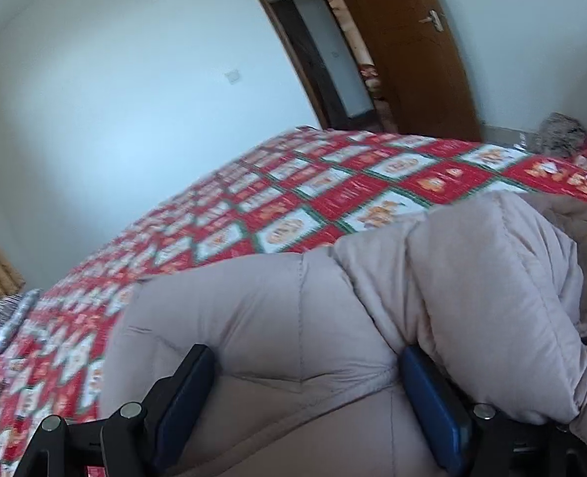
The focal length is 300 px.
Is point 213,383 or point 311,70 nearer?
point 213,383

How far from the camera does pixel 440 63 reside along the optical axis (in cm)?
162.0

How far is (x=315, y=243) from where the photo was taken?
32.3cm

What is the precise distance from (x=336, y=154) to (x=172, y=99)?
1681 mm

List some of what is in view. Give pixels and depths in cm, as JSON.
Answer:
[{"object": "beige puffer jacket", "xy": [293, 323], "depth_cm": 10.9}]

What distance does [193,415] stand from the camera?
84 mm

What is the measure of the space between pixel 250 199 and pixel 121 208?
168.8 centimetres

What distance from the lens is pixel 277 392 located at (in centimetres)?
9.6

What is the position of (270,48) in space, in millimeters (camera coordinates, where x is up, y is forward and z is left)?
(1355, 1854, 179)

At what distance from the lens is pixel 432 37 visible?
152.3 cm

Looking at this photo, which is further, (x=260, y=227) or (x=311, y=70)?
(x=311, y=70)

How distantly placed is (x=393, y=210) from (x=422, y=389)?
0.259 m

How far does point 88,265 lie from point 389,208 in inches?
42.63

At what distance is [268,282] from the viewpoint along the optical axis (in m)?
0.123

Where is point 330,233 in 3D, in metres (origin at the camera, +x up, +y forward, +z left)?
(0.006, 0.331, -0.040)

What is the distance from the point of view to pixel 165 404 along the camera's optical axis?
0.071m

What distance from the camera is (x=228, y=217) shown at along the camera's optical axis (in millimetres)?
551

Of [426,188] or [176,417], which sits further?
[426,188]
